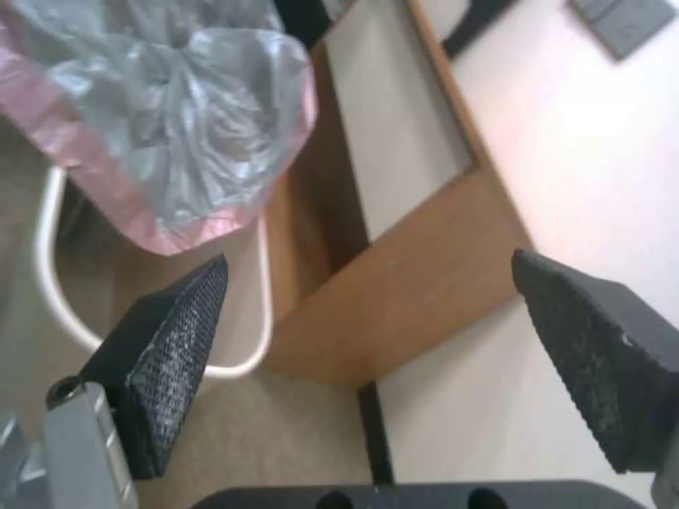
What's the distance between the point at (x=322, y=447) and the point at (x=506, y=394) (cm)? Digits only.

33.5

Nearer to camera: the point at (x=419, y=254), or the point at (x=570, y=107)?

point at (x=419, y=254)

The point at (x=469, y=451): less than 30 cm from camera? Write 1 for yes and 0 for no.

0

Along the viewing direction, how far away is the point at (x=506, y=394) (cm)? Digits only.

59.1

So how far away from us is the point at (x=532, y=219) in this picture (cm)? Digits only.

63.8

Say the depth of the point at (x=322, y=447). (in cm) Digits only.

63.2

